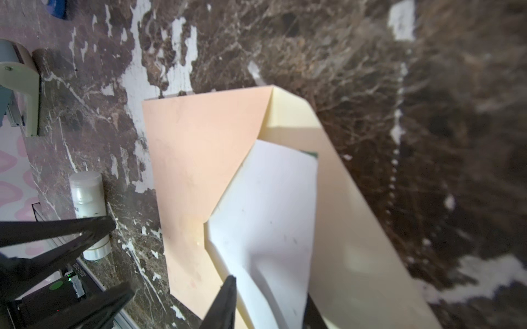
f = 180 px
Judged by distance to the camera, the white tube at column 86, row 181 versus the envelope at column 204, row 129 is farther.
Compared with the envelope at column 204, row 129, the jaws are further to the right in the image.
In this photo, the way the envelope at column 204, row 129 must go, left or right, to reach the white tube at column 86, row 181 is left.
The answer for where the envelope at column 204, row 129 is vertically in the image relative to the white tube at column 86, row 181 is up.
